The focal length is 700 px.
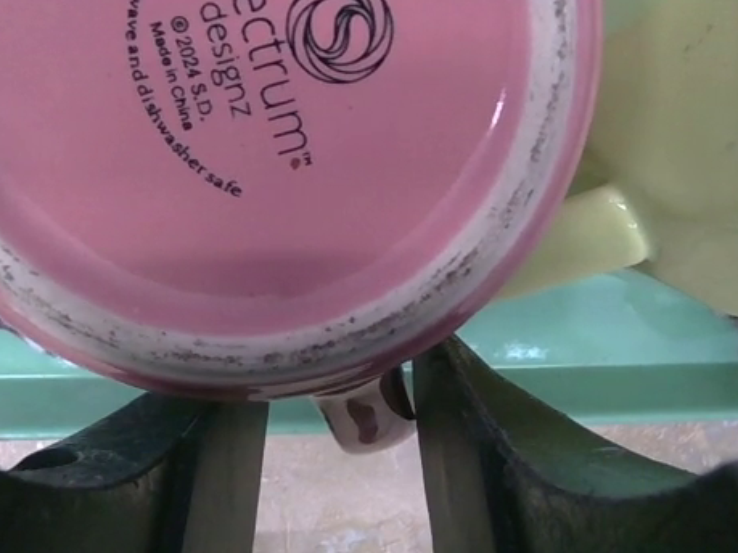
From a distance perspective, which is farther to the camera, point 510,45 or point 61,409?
point 61,409

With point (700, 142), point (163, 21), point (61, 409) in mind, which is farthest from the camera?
point (61, 409)

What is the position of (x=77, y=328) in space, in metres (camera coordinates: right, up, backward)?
(-0.033, -0.006, -0.078)

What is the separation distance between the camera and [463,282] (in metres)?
0.084

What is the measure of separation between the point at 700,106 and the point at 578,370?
0.126 m

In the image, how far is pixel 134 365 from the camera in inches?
3.23

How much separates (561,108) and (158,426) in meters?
0.061

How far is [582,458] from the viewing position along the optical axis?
7.4 cm

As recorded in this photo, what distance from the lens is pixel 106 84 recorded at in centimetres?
7.4

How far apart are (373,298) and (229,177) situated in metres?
0.022

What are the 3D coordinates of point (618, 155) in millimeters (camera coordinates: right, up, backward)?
(41, 20, -115)

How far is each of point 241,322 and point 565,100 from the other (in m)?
0.046

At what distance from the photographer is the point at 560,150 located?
0.273ft

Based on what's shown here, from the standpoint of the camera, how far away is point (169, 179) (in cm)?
7.7

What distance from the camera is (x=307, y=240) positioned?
0.080 meters

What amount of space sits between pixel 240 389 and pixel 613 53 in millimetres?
81

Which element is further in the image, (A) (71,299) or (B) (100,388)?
(B) (100,388)

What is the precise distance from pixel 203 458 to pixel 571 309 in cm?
15.0

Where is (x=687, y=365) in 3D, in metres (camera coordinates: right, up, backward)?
(0.096, -0.027, -0.216)

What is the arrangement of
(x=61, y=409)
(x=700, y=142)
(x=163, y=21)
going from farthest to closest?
(x=61, y=409) > (x=700, y=142) > (x=163, y=21)

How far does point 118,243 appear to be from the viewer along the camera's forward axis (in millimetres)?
77

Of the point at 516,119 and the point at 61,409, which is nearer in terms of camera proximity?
the point at 516,119

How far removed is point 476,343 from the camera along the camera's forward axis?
0.208 meters
